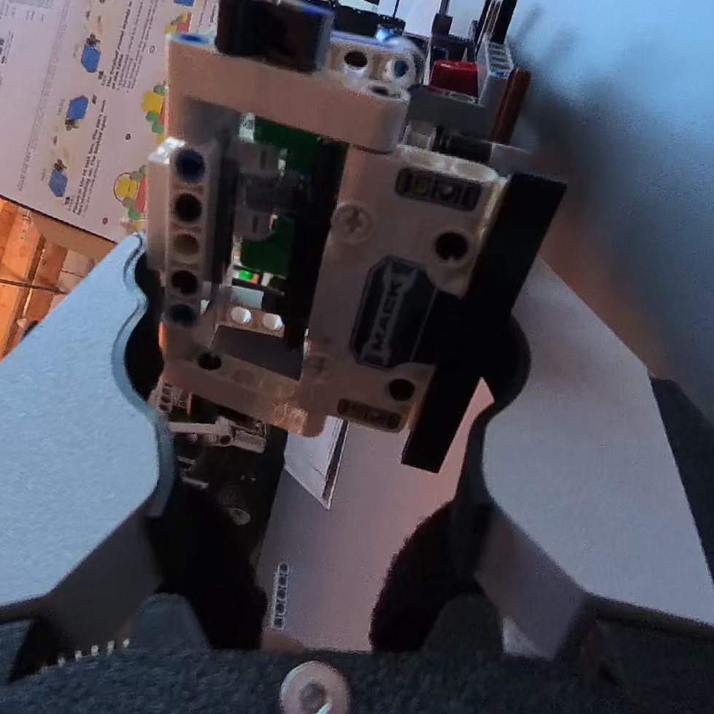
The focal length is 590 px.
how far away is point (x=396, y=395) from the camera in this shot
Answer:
The camera is 11.5 cm from point (x=396, y=395).
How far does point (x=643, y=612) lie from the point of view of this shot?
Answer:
Looks like 6.5 cm.
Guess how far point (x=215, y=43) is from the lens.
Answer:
8.7 cm, roughly.
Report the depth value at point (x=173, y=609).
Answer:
The camera is 6.2 cm from point (x=173, y=609).
